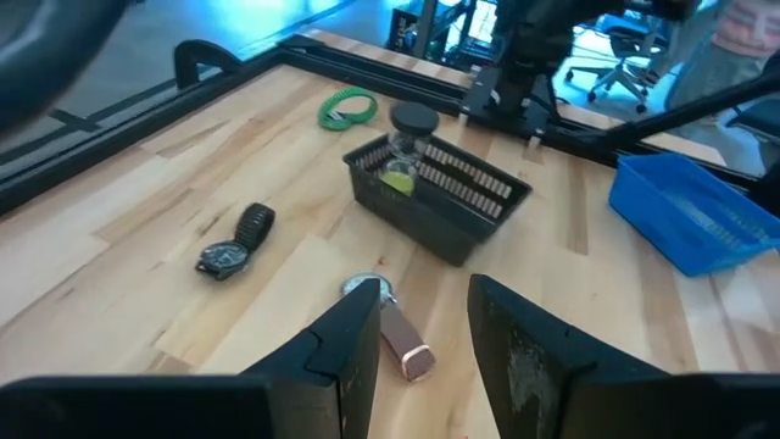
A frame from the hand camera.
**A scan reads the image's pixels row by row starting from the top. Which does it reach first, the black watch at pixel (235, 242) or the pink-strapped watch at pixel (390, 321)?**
The black watch

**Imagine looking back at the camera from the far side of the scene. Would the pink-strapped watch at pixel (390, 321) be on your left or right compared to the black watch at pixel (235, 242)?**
Left

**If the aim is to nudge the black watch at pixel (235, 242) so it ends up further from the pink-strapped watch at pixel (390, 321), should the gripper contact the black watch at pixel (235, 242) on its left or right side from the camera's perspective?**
Right

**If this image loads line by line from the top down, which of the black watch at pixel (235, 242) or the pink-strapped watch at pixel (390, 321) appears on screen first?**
The black watch

